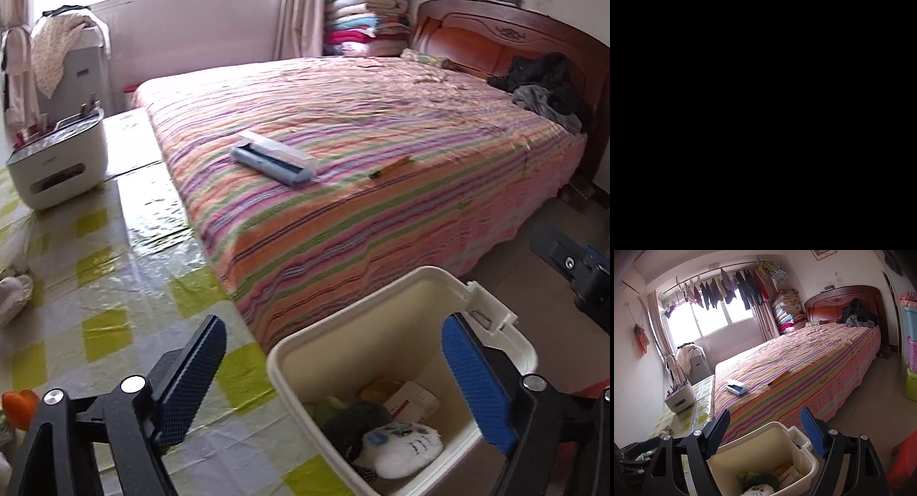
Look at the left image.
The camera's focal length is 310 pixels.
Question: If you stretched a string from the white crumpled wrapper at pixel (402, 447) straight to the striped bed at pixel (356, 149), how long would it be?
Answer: About 19.0 inches

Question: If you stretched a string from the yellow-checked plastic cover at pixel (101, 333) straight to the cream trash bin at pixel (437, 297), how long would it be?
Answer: About 14.2 inches

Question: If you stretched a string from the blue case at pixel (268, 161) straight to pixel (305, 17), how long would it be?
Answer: About 103.2 inches

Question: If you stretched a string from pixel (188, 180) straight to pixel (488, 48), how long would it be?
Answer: About 84.7 inches

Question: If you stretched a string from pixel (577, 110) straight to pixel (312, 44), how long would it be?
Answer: About 86.4 inches

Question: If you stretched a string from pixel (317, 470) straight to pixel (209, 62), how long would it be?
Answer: About 114.0 inches

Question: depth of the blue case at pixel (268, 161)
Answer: About 18.4 inches

